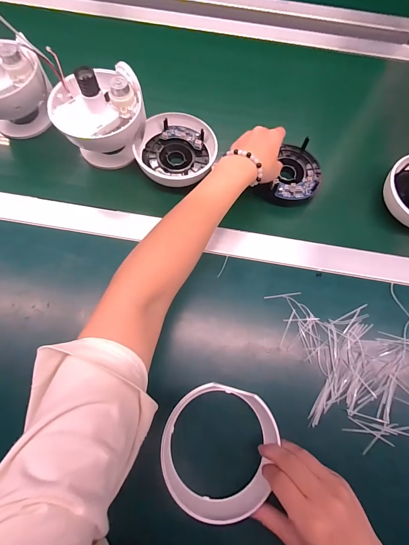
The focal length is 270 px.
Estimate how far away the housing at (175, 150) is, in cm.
39.9
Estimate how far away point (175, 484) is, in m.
0.261
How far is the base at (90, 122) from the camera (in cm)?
38.2
